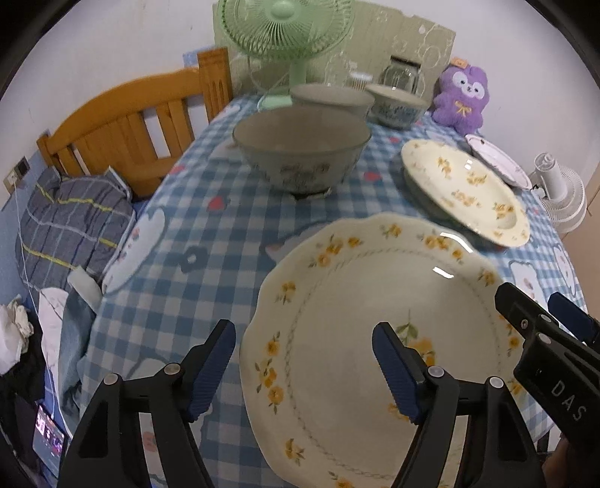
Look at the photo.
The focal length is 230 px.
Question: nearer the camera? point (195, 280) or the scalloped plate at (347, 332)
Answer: The scalloped plate at (347, 332)

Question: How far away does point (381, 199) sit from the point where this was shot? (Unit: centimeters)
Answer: 23.6 centimeters

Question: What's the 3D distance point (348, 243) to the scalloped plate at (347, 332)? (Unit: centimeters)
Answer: 6.3 centimeters

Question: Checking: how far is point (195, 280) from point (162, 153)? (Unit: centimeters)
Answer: 68.1 centimeters

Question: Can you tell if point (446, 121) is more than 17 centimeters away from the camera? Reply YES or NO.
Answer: YES

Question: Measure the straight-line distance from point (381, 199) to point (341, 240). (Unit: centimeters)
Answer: 10.6 centimeters

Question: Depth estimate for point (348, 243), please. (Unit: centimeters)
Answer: 16.7 centimeters

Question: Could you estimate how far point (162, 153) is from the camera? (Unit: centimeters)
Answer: 60.0 centimeters

